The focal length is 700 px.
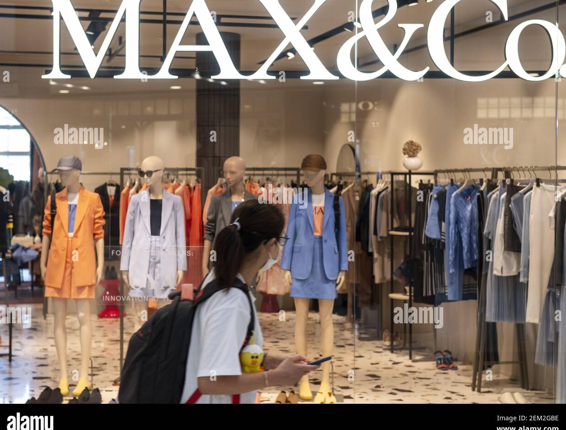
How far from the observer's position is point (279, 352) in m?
4.52

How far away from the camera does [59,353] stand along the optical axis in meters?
4.58

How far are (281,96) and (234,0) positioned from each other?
689 millimetres

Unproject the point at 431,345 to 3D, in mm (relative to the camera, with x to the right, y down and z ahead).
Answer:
(1013, 888, 4766)

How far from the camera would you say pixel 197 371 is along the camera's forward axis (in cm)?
223

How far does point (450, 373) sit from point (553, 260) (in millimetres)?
1023

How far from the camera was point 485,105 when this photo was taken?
4.83 m

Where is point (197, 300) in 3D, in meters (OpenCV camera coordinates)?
(-0.27, 0.27, 2.24)

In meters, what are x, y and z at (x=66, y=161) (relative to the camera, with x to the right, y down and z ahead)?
(-1.41, -0.35, 4.57)

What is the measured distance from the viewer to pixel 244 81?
15.2ft

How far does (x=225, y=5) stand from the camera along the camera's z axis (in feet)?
15.0

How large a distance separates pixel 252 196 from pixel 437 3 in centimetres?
180

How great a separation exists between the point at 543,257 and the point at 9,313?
3.55 m

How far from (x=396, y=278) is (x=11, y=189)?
2639 millimetres

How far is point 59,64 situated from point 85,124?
42 cm

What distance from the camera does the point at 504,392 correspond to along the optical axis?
4.74 metres

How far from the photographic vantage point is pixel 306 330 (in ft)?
15.2

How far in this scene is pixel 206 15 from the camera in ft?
15.0
